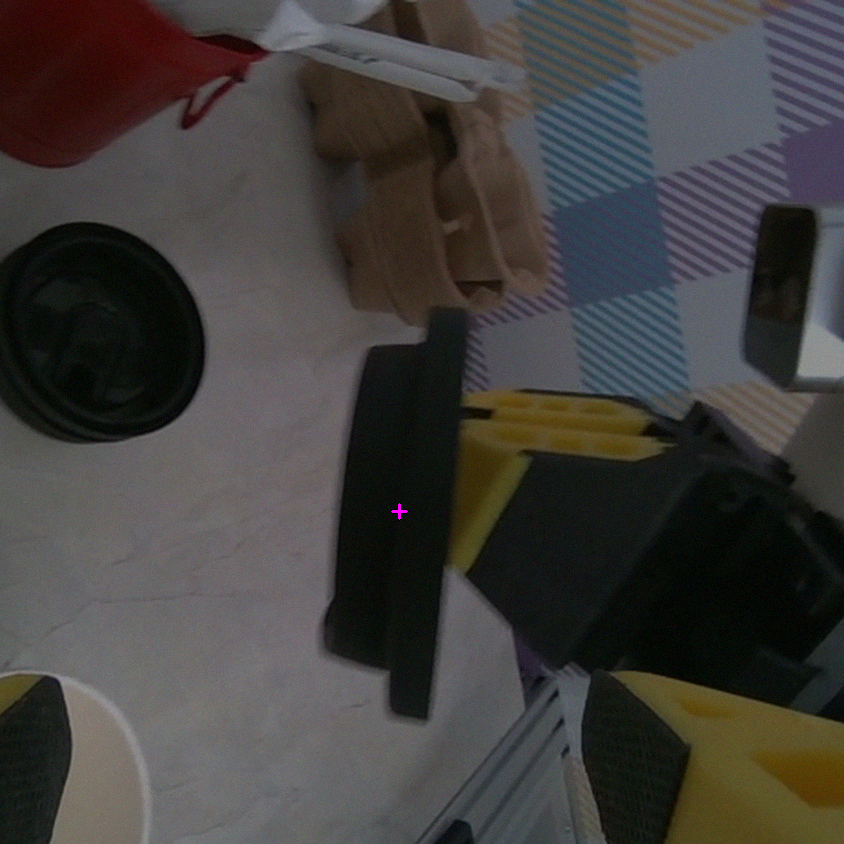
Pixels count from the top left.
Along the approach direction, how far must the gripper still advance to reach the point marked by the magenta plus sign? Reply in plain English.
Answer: For the fingertips to be even with the point marked by the magenta plus sign, the arm must advance 4.1 cm.
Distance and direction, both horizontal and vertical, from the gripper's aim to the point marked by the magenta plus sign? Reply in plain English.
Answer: Pointing the fingers straight at the point marked by the magenta plus sign calls for a shift of 1.4 cm right and 0.5 cm up.
